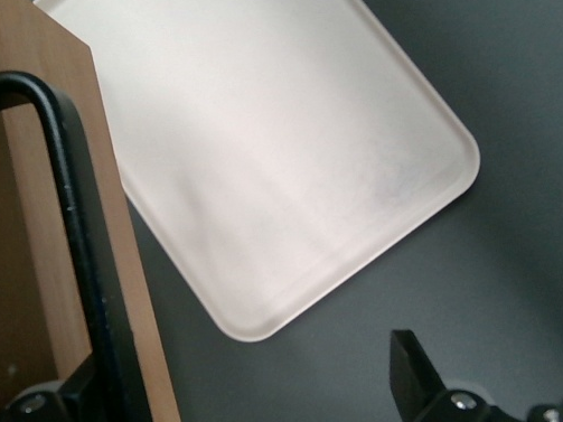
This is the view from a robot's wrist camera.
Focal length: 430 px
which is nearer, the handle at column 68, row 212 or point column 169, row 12 The handle at column 68, row 212
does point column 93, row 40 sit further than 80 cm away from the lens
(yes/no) No
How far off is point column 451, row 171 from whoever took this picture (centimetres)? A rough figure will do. 37 cm
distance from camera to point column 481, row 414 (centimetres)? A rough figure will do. 9 cm
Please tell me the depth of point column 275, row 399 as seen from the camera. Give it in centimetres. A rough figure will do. 39 cm
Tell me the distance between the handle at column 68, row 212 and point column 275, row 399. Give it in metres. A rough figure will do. 0.32 m
